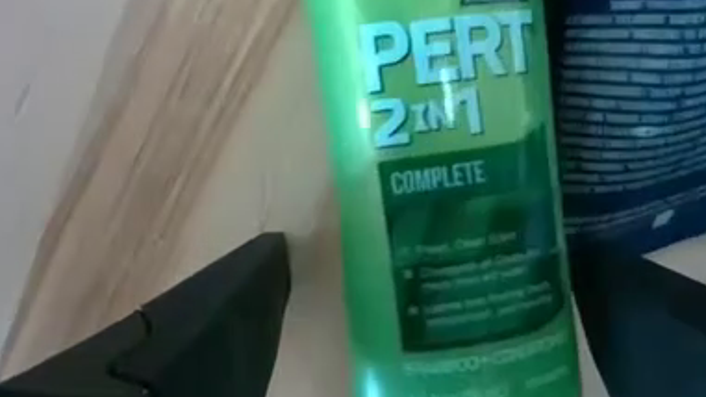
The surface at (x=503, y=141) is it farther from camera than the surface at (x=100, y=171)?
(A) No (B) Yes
A
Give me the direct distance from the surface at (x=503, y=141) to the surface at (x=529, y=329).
1.0 inches
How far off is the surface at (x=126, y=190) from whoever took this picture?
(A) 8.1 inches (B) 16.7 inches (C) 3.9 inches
C
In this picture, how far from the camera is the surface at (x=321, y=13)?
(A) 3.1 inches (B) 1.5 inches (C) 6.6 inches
A
